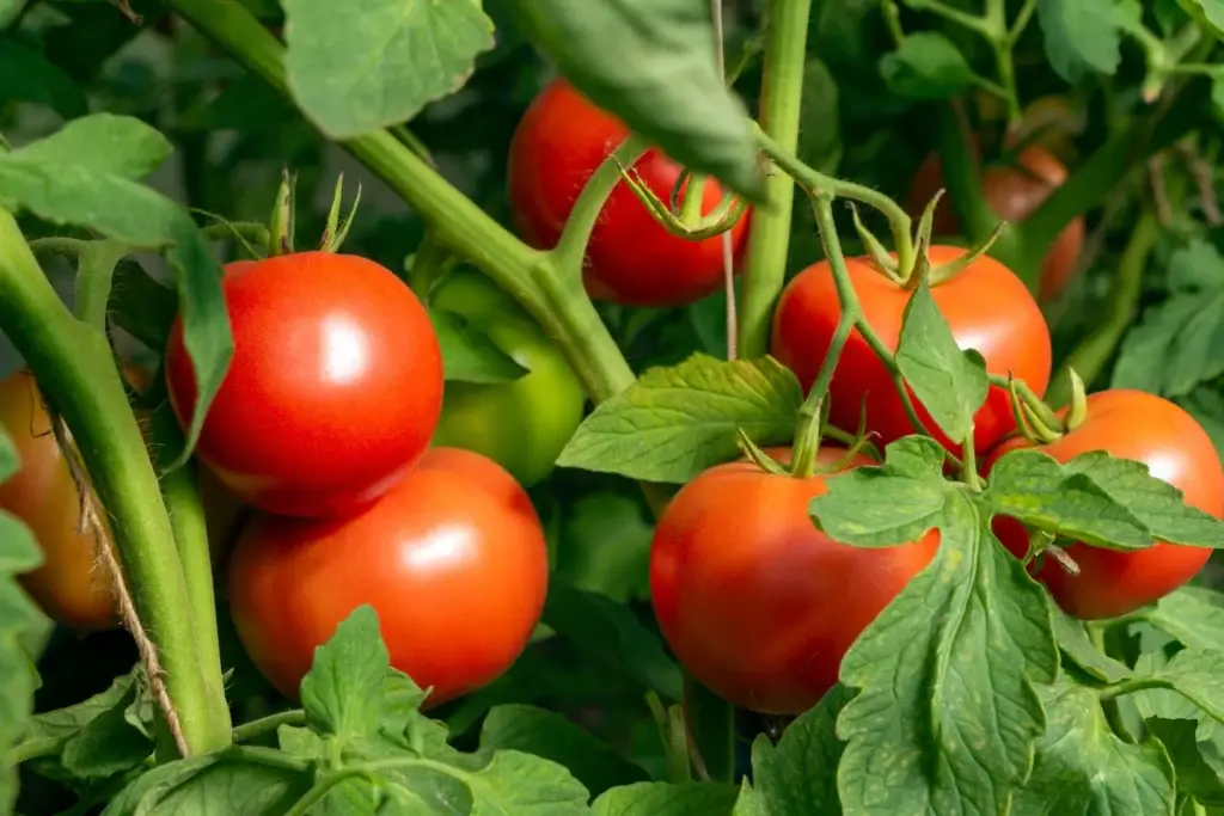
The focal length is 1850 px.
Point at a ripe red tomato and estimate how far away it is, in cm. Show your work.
Position in the image: (403, 570)
Edge pixels: (232, 607), (548, 553)
Size in the image = √((548 − 232)² + (607 − 553)²) = 321 px
Physical size ≈ 7.4 cm
Distance from the camera = focal length × physical size / size in the image = 1850 × 7.4 / 321 = 42.6 cm
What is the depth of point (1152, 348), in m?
0.524
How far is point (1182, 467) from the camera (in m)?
0.425
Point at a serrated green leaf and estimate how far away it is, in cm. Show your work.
Position in the image: (686, 419)
Edge pixels: (557, 461), (797, 388)
Size in the image = √((797 − 557)² + (461 − 388)²) = 251 px
Physical size ≈ 5.8 cm
Distance from the camera = focal length × physical size / size in the image = 1850 × 5.8 / 251 = 42.7 cm
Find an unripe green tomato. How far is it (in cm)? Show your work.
Position in the image: (513, 404)
Edge pixels: (471, 271), (538, 479)
Size in the image = √((538 − 471)² + (479 − 271)²) = 219 px
Physical size ≈ 5.6 cm
Distance from the camera = focal length × physical size / size in the image = 1850 × 5.6 / 219 = 47.3 cm
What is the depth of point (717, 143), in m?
0.273
